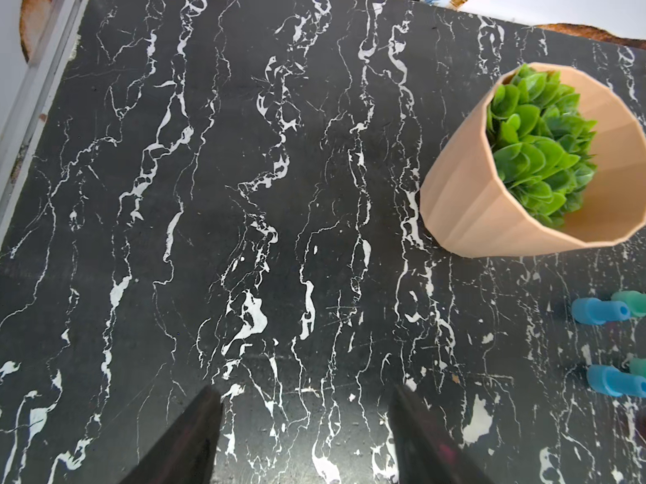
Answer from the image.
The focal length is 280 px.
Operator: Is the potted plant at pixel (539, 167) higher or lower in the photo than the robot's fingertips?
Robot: higher
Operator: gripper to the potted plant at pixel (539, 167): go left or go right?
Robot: right
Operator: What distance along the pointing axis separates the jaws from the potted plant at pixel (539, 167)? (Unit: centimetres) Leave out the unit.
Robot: 12.8
